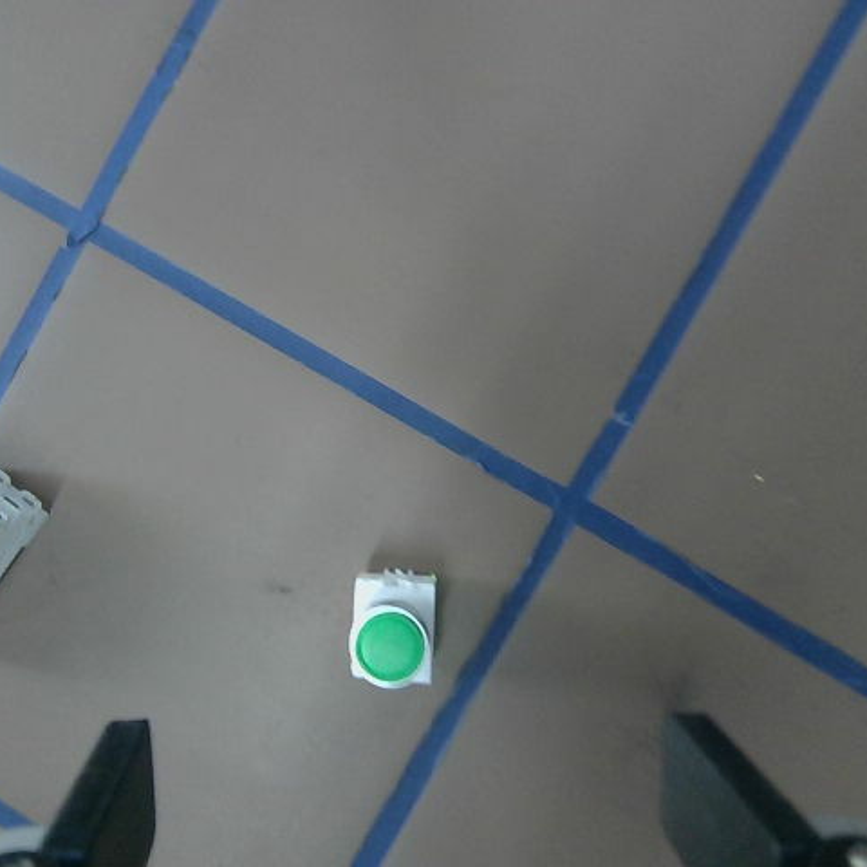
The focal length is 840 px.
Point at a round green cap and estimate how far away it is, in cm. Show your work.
Location: (389, 645)
Edges: (366, 623), (415, 671)
Size in pixels = sqrt((415 - 366)^2 + (671 - 623)^2) = 69 px
True size ≈ 2.5 cm
Distance from the camera = focal length * true size / size in pixels = 840 * 2.5 / 69 = 30.4 cm
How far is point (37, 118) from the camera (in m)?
0.369
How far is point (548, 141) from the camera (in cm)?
34.3
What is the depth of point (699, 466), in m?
0.333
